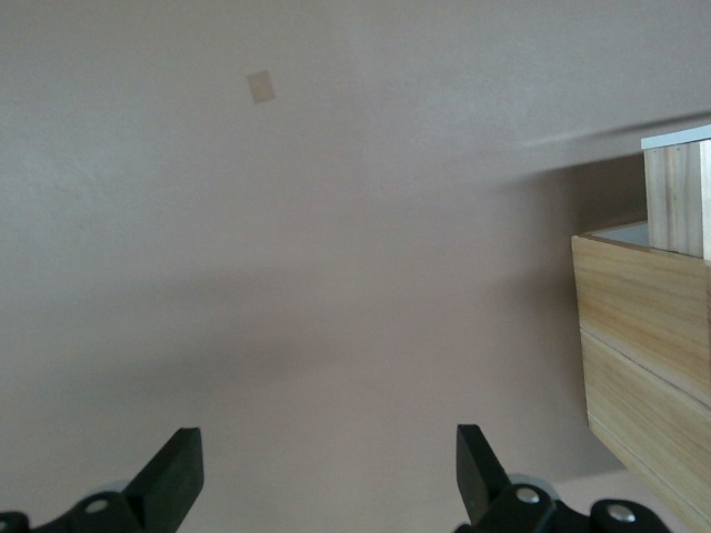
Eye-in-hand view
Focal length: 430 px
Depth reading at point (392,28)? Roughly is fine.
446mm.
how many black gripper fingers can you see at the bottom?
Two black fingers are visible.
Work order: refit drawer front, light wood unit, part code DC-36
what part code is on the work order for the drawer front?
DC-36
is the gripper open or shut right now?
It's open, with nothing held in it.
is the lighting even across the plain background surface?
No, there are soft shadows on it, with a darker one next to the wooden furniture.
